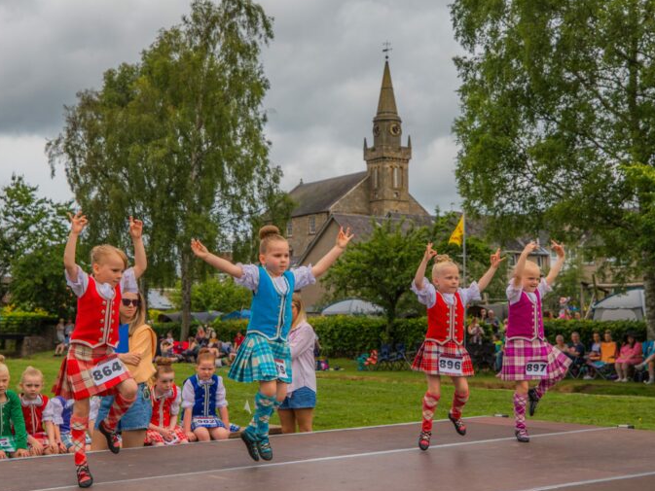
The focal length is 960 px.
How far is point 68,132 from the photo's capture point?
175 ft

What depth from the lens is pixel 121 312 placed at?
9633mm

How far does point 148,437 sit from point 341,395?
11.3 metres

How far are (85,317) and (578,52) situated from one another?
25574mm

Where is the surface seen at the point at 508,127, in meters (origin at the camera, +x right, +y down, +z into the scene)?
(6.06, -3.94, 32.01)

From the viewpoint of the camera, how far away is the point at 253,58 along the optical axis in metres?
46.7

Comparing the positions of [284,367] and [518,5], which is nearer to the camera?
[284,367]

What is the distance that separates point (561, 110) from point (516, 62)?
2.39 metres

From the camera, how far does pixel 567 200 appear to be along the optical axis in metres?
30.1

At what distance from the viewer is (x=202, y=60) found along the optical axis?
4556cm

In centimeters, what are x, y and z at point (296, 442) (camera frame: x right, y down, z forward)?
(-32, 205, 1002)

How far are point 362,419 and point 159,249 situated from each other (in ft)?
97.4

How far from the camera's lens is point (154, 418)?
10660 millimetres

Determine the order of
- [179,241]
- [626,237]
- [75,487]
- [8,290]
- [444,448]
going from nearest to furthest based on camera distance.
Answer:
[75,487]
[444,448]
[626,237]
[179,241]
[8,290]

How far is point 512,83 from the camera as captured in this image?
3250 centimetres

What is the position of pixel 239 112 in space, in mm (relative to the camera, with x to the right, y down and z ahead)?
(-4178, -6365, 45969)

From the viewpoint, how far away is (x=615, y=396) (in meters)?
22.3

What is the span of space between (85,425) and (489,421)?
19.5 ft

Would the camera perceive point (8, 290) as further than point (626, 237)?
Yes

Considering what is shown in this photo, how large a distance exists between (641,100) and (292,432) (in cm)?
2288

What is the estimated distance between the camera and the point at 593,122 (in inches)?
1210

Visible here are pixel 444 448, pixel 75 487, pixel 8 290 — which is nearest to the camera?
pixel 75 487

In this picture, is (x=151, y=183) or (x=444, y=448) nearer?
(x=444, y=448)
